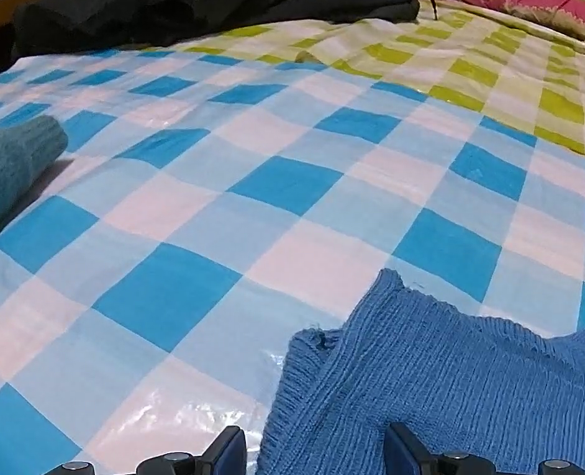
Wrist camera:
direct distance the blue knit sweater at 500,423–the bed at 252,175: 0.21m.
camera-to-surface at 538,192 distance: 0.31m.
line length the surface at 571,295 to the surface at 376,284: 0.12m.
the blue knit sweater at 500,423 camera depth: 0.15m.
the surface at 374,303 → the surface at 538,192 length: 0.20m.
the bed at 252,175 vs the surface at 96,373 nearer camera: The surface at 96,373.
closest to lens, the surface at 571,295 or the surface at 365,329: The surface at 365,329.
